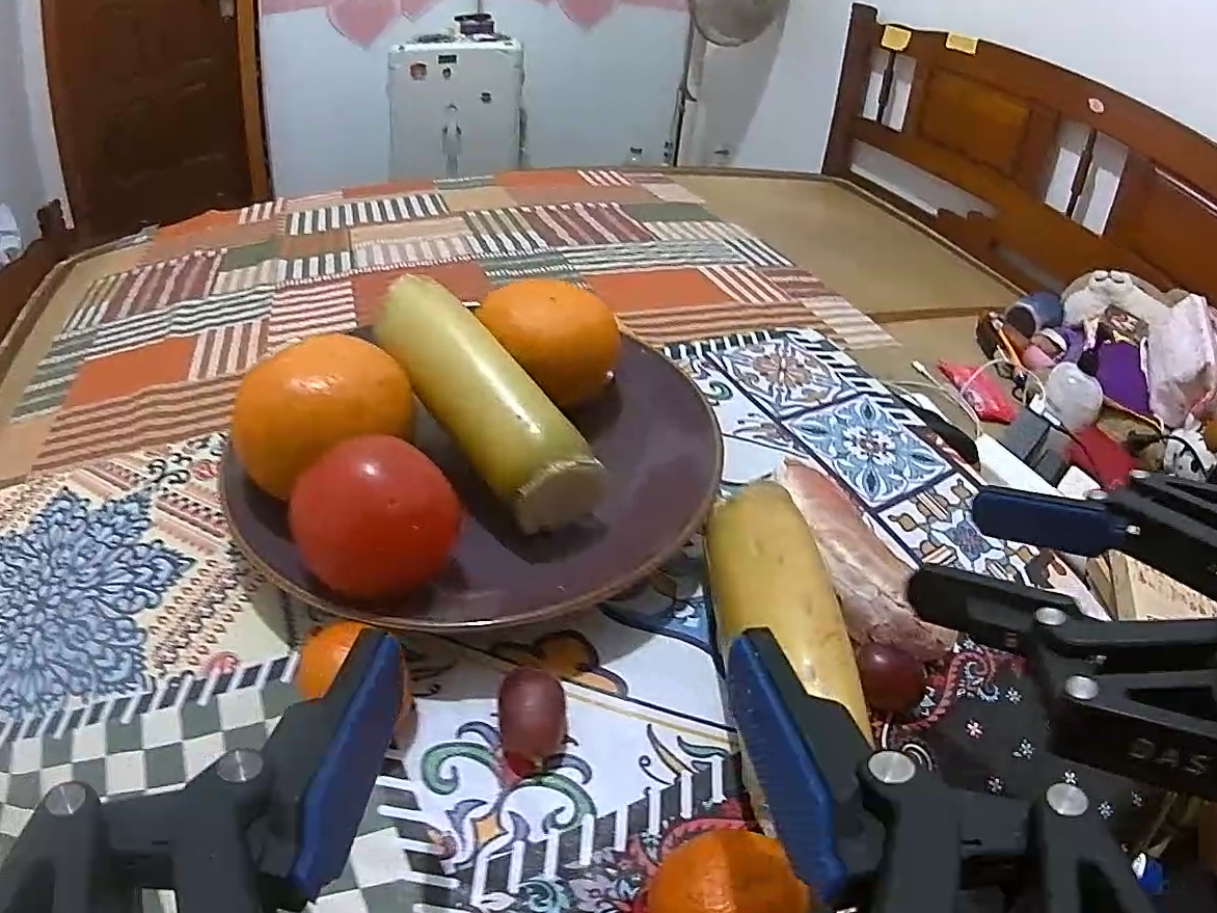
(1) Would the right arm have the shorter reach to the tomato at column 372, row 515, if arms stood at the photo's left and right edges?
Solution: no
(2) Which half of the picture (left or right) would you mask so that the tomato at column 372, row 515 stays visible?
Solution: right
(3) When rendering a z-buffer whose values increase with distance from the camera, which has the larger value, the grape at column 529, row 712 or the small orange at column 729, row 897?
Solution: the grape
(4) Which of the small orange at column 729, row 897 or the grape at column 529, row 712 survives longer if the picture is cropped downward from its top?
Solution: the small orange
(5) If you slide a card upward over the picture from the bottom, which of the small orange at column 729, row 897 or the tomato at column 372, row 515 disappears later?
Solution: the tomato
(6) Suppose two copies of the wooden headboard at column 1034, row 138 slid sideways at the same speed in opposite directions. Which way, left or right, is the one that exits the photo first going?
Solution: right
